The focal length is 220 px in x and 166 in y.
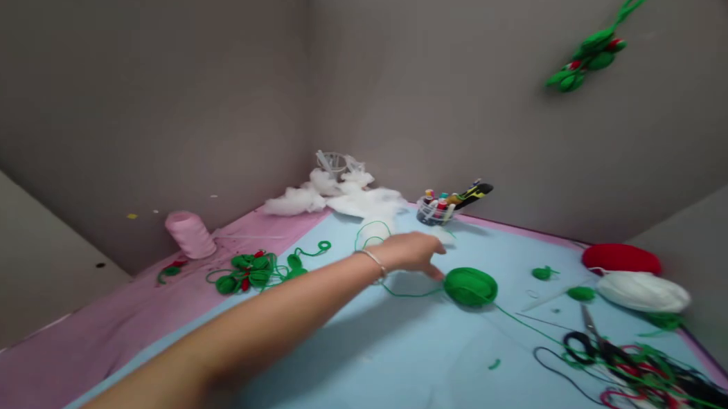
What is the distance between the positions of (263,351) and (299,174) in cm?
62.4

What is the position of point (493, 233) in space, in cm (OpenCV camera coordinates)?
(29.0, 9.1, 54.5)

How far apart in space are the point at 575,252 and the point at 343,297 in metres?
0.561

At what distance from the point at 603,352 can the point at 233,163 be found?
3.137ft

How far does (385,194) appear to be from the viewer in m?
0.574

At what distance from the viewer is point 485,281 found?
1.092ft

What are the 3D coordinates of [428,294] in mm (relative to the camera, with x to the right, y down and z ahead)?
(102, 197, 366)

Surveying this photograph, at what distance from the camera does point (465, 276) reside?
33.9 centimetres

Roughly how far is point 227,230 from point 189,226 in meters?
0.131

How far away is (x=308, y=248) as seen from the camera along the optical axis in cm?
40.7

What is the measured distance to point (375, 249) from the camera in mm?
259

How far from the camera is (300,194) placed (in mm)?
476

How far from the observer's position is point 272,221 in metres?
0.482

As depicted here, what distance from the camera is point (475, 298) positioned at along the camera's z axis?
12.82 inches

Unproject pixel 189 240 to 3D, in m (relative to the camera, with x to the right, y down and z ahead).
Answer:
(-0.287, 0.078, 0.318)

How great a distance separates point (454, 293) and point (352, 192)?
0.339 meters

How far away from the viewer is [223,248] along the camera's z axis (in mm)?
380

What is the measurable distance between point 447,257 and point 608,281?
0.248 meters
